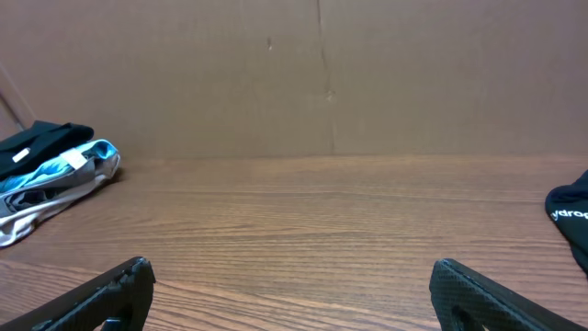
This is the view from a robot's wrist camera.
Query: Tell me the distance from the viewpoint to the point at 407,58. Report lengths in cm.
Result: 51.5
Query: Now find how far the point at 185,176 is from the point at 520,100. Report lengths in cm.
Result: 65.3
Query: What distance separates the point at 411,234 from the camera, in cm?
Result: 38.3
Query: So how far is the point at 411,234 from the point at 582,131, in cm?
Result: 38.2
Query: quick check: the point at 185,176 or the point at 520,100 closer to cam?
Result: point at 520,100
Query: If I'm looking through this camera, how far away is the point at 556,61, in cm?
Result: 46.1
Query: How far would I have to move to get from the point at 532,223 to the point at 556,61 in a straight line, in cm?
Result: 27.6
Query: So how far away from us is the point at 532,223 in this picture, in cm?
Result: 36.9
